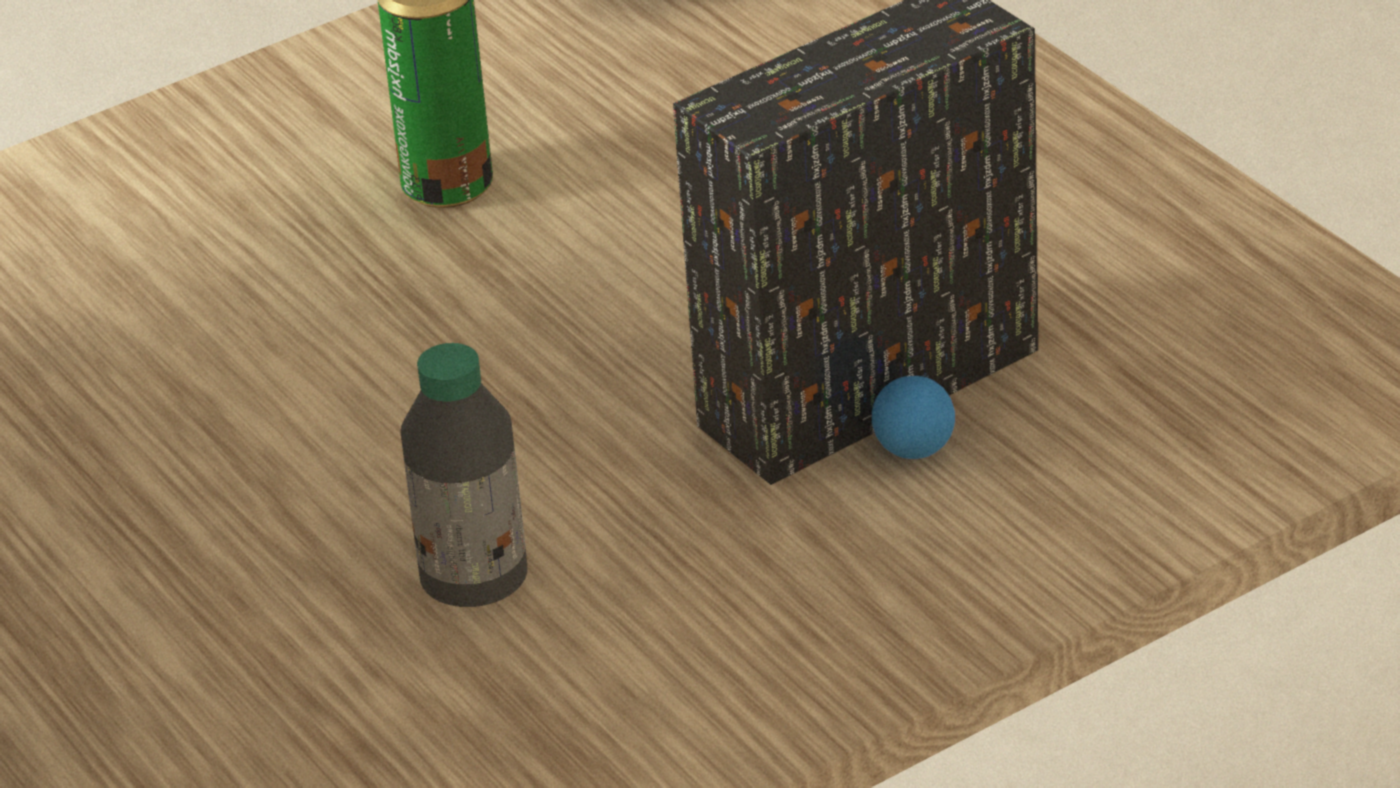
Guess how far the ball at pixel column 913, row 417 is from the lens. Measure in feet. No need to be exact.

7

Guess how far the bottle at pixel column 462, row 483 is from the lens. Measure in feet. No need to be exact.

6

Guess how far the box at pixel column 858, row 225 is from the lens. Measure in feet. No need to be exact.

7

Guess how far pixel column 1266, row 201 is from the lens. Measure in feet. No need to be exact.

7

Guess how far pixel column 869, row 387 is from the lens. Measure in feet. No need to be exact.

7

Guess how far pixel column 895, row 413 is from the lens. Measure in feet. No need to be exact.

7

